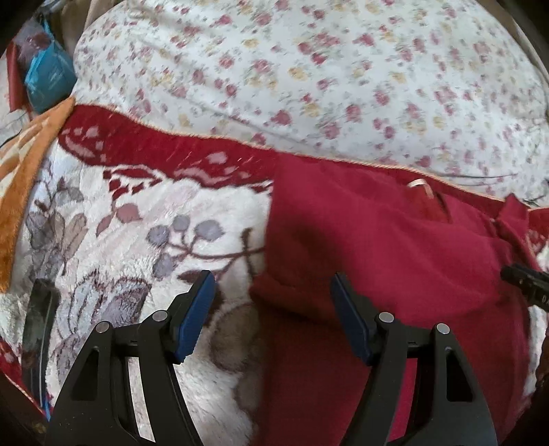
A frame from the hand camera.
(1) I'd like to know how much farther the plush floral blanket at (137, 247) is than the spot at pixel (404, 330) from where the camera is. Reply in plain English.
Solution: The plush floral blanket at (137, 247) sits deeper in the scene than the spot at pixel (404, 330), by 0.103 m.
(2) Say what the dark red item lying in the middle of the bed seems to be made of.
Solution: Soft fabric
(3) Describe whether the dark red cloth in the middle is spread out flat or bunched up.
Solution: The dark red cloth is bunched up in a loose heap.
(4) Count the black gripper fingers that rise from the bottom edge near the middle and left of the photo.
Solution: There are four black fingers there.
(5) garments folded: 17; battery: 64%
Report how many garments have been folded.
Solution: 17 garments
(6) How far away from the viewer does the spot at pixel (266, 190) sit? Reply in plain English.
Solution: Seen from the camera, the spot at pixel (266, 190) lies at a depth of 0.235 m.
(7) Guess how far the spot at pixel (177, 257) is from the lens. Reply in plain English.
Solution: From the viewpoint of this photo, the spot at pixel (177, 257) is 0.168 m away.
